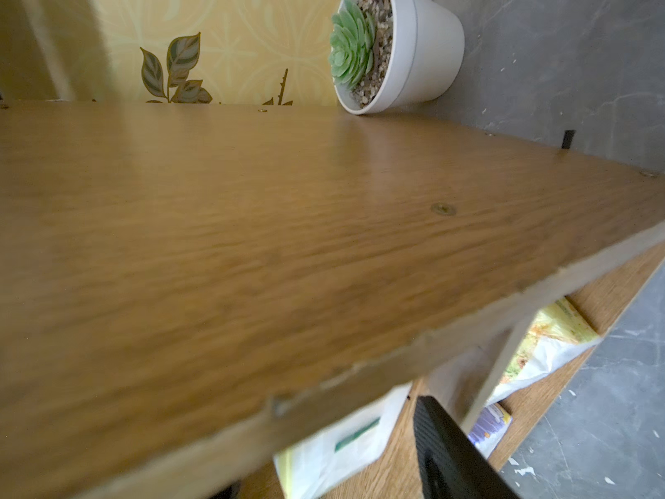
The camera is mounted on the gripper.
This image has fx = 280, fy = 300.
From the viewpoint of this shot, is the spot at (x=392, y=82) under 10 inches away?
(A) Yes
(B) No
A
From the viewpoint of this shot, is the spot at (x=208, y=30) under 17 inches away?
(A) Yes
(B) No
A
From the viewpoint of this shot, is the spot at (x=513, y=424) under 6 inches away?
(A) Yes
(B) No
B
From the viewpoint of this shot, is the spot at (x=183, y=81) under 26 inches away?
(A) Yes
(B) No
A
